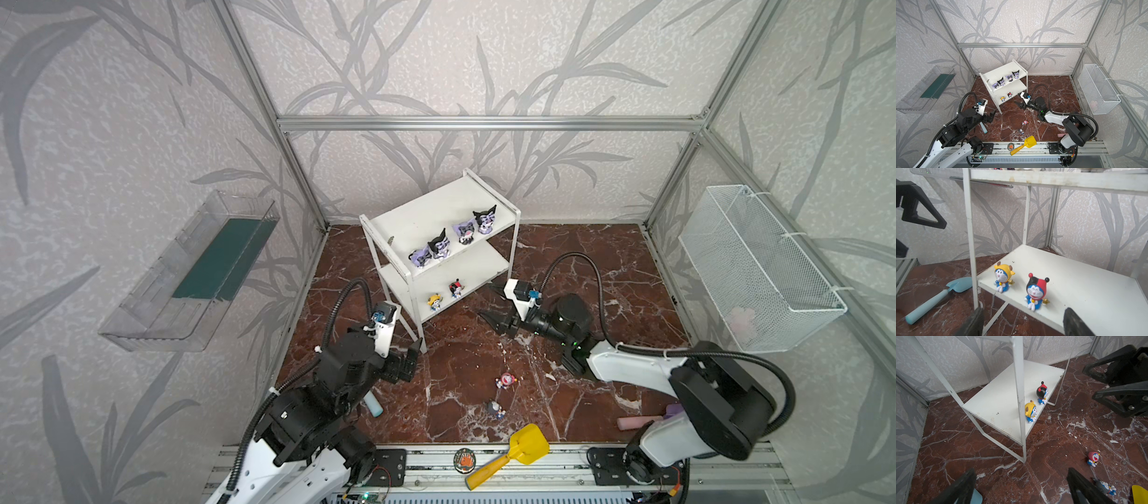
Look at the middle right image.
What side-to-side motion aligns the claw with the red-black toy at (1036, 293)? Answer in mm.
21 mm to the right
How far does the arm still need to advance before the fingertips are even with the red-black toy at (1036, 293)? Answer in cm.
Around 6.1 cm
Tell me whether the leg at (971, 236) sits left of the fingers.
Yes
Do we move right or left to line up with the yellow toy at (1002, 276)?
Left
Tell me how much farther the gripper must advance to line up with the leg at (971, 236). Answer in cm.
Around 11.8 cm
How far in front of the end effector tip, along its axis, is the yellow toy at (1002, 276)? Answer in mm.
Around 92 mm
